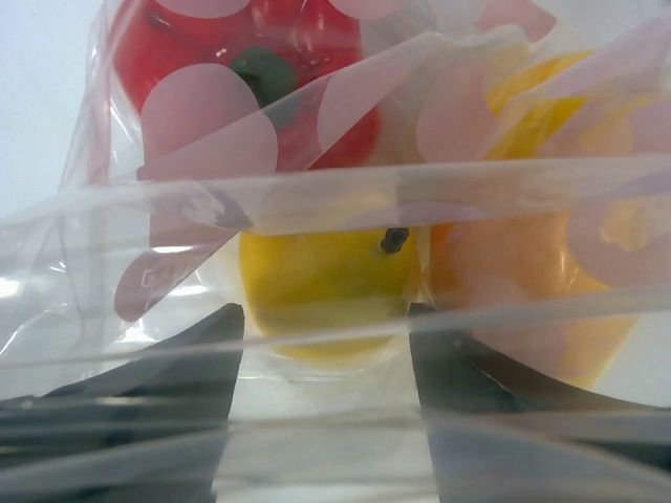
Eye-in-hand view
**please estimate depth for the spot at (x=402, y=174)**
It's 180 millimetres away.

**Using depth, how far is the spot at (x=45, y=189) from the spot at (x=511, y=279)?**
Around 305 millimetres.

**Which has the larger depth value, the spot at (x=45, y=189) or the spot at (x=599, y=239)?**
the spot at (x=45, y=189)

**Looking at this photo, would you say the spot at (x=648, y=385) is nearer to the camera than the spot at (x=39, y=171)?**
Yes.

